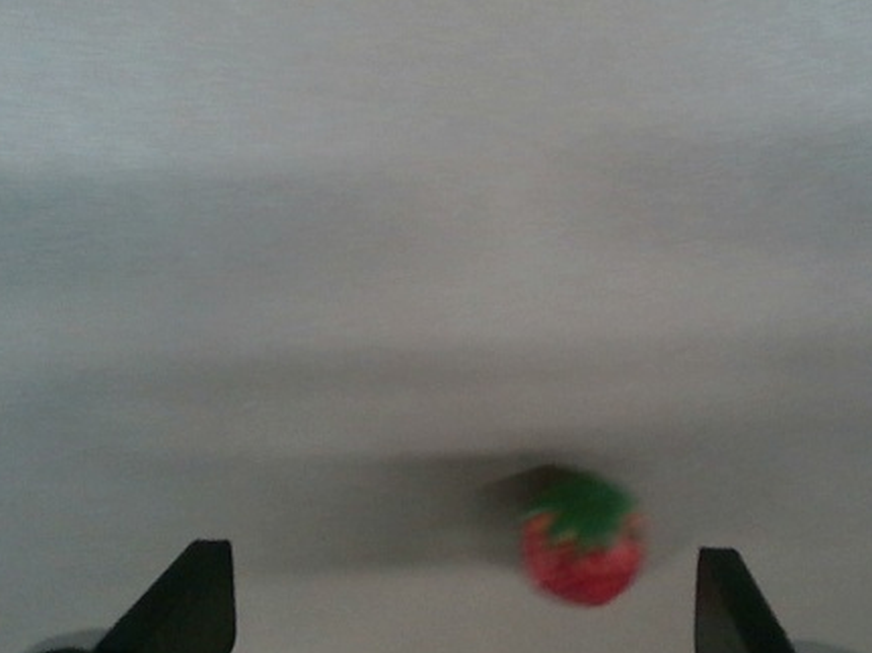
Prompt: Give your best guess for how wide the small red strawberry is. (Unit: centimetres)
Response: 3.0

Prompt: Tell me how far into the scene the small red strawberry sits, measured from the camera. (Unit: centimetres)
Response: 18.8

